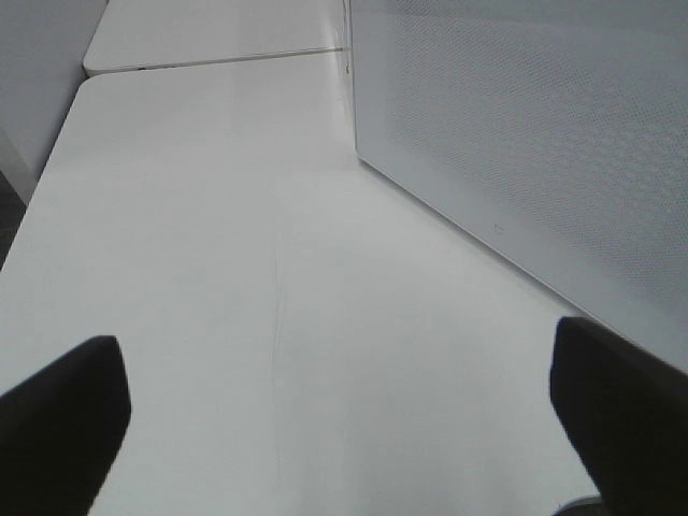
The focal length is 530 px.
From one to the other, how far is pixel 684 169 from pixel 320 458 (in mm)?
283

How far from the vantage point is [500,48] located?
35.1cm

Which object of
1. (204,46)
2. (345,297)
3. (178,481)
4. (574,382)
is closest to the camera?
(574,382)

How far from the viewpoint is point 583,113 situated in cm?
32.7

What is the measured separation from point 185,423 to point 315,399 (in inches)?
3.71

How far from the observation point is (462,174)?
0.448 metres

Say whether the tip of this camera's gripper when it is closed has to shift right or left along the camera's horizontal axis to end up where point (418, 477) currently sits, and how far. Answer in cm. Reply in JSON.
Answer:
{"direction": "right", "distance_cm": 5.0}

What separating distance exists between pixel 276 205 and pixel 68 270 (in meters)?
0.199

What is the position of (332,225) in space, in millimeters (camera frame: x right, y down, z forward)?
(-9, -9, 506)

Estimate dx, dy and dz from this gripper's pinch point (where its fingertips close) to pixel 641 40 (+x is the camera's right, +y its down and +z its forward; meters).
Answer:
(0.155, -0.132, 0.156)

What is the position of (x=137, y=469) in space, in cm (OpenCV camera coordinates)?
(-13.9, 15.9, 36.3)

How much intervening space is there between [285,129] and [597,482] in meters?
0.549

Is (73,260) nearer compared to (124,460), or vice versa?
(124,460)

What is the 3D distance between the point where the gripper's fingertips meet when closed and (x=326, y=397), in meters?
0.282

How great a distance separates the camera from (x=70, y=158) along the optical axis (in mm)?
607

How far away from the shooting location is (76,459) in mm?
100

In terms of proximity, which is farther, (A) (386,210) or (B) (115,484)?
(A) (386,210)

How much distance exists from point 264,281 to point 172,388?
11.5 centimetres

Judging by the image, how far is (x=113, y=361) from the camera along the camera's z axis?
115mm

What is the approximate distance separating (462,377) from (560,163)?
0.548 ft

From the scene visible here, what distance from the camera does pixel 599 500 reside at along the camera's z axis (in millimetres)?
331

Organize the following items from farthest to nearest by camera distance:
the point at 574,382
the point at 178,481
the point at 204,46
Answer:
the point at 204,46
the point at 178,481
the point at 574,382

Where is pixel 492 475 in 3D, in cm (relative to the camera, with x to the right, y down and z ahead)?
(9.7, 15.5, 34.5)

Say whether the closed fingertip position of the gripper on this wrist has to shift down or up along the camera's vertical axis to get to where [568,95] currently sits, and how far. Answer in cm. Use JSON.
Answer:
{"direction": "up", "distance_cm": 11.7}

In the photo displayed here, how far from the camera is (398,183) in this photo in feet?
1.741

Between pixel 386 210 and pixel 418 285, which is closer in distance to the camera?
pixel 418 285

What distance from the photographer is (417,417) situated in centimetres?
37.4
